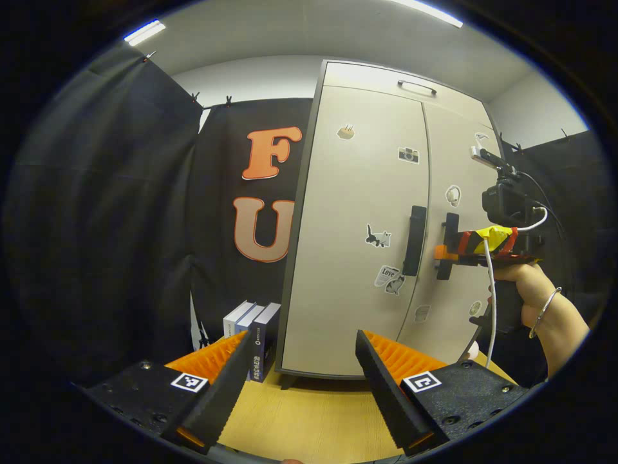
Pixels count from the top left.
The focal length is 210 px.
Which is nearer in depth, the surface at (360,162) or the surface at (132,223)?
The surface at (360,162)

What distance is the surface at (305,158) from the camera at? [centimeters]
40.1 cm

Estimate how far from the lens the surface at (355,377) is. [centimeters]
40.0 cm

